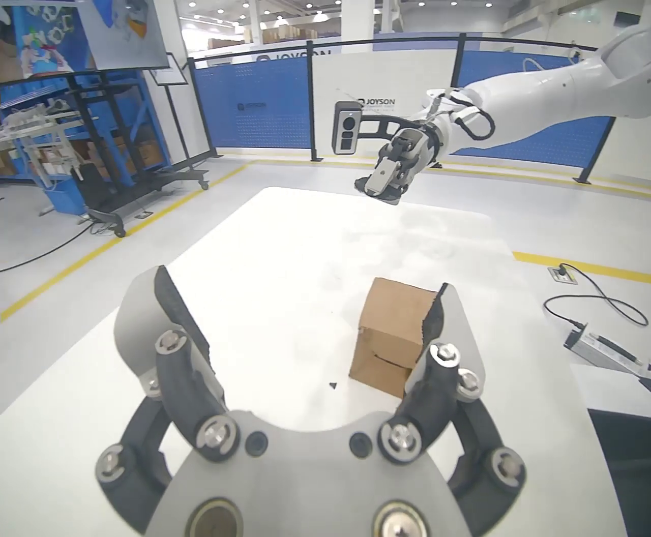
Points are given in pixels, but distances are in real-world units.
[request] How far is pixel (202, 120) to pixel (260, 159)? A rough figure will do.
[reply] ~0.9 m
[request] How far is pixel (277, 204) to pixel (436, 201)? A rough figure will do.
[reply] ~1.9 m
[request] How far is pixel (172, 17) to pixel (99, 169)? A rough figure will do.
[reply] ~1.9 m
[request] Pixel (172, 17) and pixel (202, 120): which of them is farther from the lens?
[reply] Pixel (202, 120)
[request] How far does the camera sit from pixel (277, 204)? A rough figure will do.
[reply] ~0.6 m
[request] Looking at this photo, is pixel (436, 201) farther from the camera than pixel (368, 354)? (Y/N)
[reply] Y
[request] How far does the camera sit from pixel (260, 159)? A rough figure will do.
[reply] ~3.3 m
